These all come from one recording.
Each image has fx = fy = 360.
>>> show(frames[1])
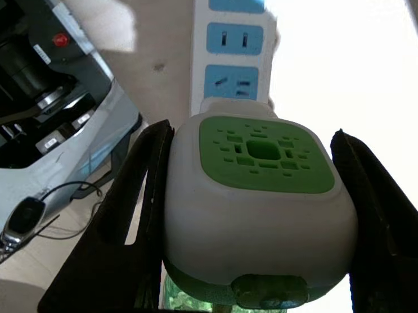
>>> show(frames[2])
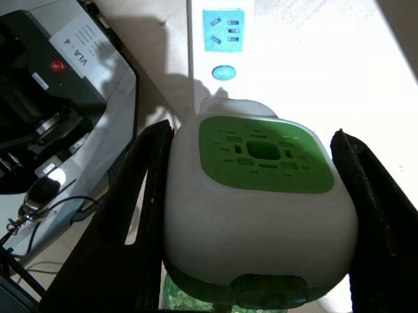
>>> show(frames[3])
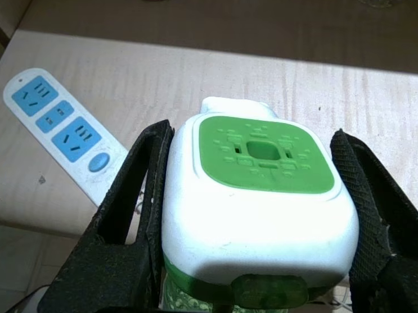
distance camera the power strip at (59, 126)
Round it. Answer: 37 centimeters
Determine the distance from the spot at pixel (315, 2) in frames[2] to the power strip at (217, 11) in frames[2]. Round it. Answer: 10 centimeters
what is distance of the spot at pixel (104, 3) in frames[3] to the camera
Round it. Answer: 44 centimeters
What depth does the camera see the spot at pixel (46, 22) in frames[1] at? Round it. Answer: 76 centimeters
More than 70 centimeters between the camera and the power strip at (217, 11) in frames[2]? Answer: no
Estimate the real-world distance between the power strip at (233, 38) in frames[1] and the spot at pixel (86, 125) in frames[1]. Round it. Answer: 67 centimeters
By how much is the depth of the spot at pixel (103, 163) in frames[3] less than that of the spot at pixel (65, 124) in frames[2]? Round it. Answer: 61 centimeters
